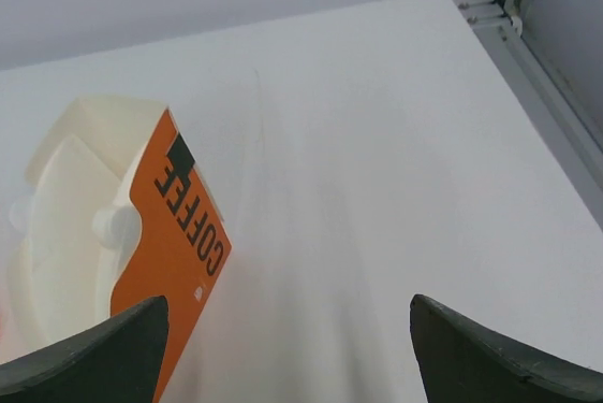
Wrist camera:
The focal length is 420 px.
the orange label offset from the jaw tips along pointing direction: 7.0 cm.
the orange label left-right relation to gripper: Left.
